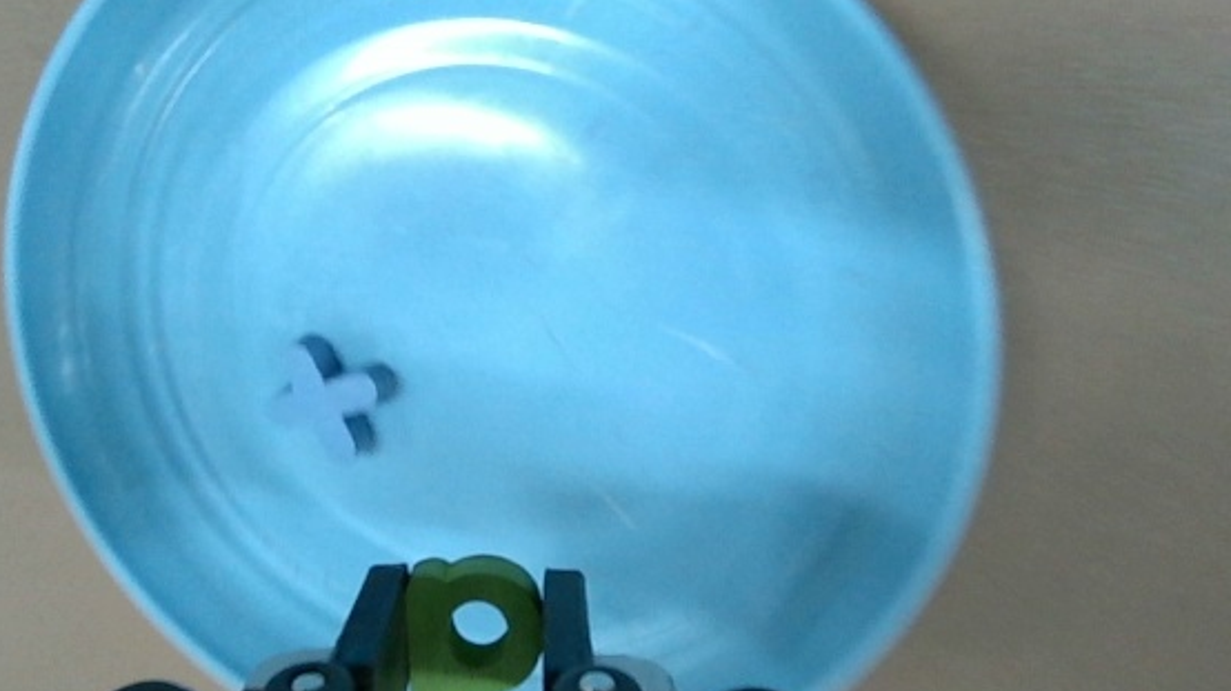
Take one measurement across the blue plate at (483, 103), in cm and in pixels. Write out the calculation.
Actual size ≈ 19.2 cm
Opposite edges: (10, 232), (991, 280)
Size in pixels = √((991 - 10)² + (280 - 232)²) = 982 px
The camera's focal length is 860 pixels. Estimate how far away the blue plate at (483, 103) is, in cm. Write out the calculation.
Distance from the camera = focal length × actual size / size in pixels = 860 × 19.2 / 982 = 16.8 cm
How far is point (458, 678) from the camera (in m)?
0.148
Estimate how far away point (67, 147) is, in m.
0.178
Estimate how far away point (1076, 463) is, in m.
0.175
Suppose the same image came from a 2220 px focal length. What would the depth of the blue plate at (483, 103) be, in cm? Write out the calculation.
Distance from the camera = focal length × actual size / size in pixels = 2220 × 19.2 / 982 = 43.4 cm
